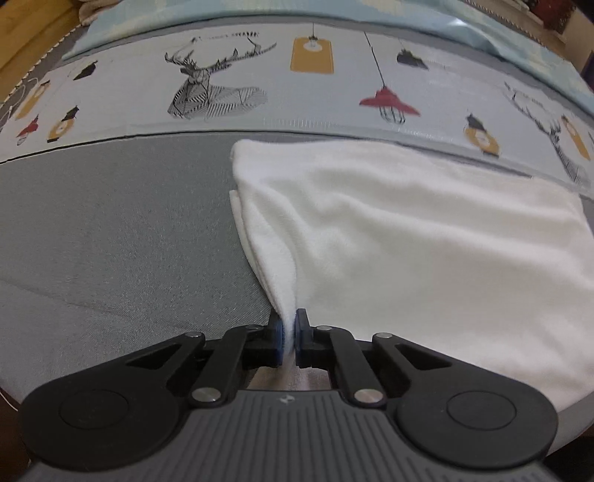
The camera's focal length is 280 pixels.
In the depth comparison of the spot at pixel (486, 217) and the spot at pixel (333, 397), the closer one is the spot at pixel (333, 397).
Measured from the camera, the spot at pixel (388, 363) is 7.9 cm away.
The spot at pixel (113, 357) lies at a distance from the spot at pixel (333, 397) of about 21.3 cm.
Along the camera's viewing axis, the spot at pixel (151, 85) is 32.2 cm out.
